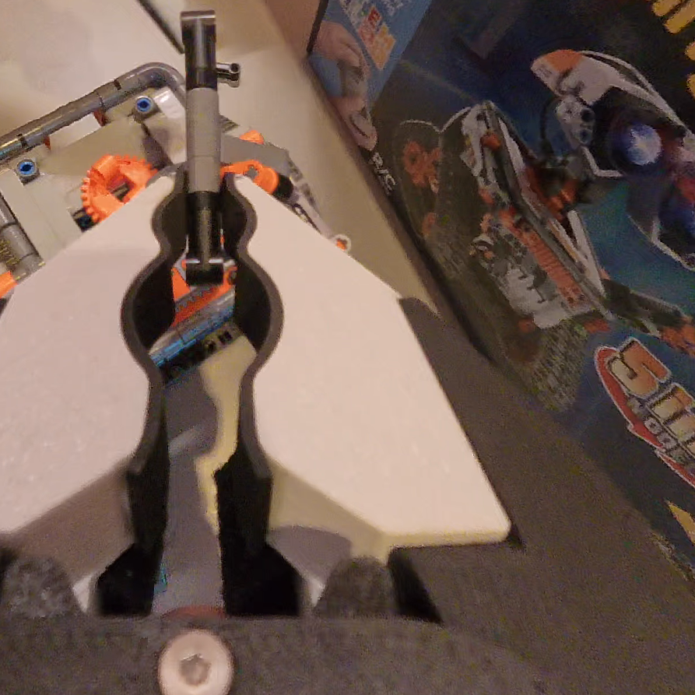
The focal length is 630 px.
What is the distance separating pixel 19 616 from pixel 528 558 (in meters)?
0.049

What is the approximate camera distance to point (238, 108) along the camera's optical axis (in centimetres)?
34.1

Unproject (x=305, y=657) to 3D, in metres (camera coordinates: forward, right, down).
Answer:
(0.056, -0.005, 0.024)

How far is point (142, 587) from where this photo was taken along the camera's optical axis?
0.290 m

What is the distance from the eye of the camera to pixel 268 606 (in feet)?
1.001

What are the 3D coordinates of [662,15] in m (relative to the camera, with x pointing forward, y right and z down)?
(0.172, 0.078, -0.088)

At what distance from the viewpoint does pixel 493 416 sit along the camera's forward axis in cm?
8.5

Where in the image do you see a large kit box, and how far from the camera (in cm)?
(668, 57), 17.8 cm

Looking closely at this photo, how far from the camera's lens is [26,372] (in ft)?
0.246

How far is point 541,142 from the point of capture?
23.1cm

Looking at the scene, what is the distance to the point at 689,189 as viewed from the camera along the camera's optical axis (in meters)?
0.194

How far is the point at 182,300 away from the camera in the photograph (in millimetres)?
203
